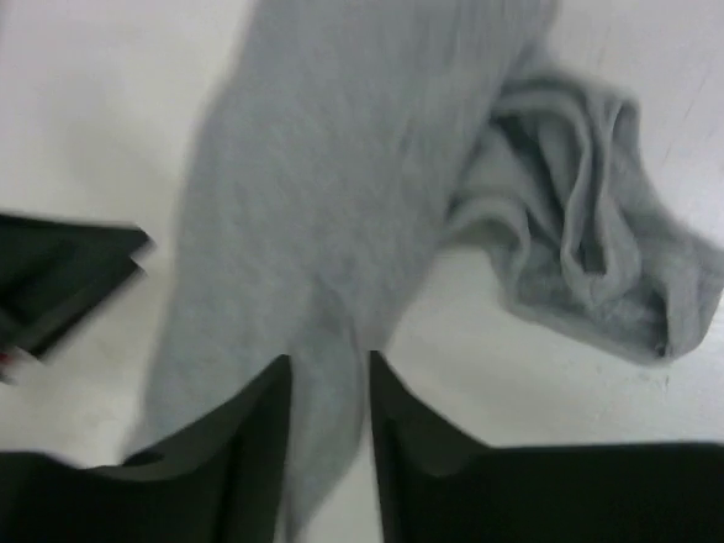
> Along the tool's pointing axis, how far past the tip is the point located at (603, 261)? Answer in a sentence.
I'd say 4.5 cm.
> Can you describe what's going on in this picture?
A piece of grey fabric lies on a pale surface, partly spread out and partly bunched into folds on the right. Dark gripper fingers reach in from the bottom edge, and another dark object pokes in from the left. The picture is a bit blurry.
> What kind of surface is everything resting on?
A plain, whitish surface
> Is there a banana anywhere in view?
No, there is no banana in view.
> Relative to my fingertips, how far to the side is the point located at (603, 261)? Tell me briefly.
10.2 cm right or so.
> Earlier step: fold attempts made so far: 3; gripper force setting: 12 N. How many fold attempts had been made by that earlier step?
3 fold attempts had been made.
